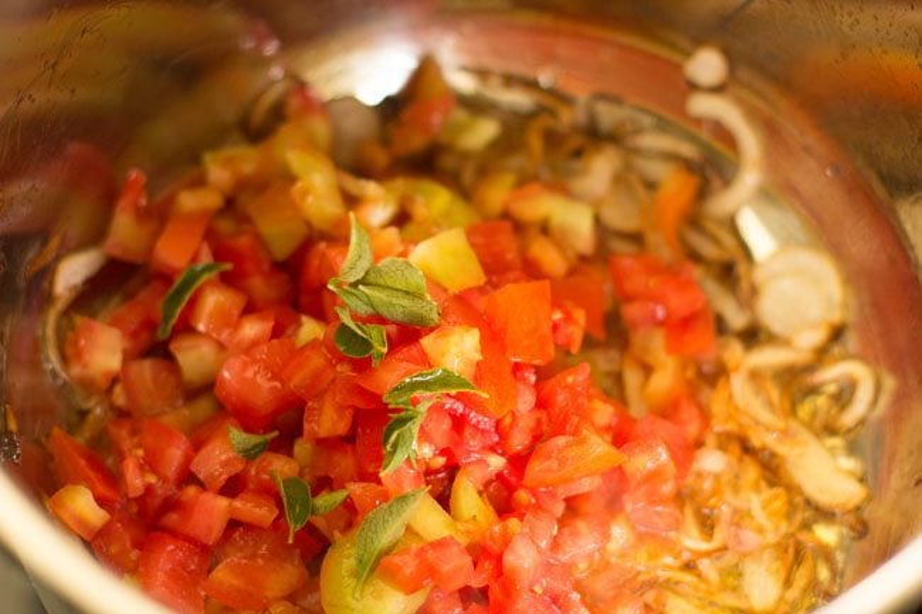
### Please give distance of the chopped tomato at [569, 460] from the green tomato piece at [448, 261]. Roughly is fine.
approx. 54mm

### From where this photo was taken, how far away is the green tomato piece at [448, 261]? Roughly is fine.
approx. 366mm

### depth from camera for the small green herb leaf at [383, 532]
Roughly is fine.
approx. 323mm

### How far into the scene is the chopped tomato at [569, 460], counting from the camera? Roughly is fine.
approx. 344mm

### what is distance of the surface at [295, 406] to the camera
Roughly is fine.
approx. 360mm

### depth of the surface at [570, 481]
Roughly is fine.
approx. 348mm

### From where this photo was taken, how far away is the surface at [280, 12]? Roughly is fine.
approx. 428mm

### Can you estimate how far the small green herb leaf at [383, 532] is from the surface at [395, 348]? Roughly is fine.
approx. 42mm

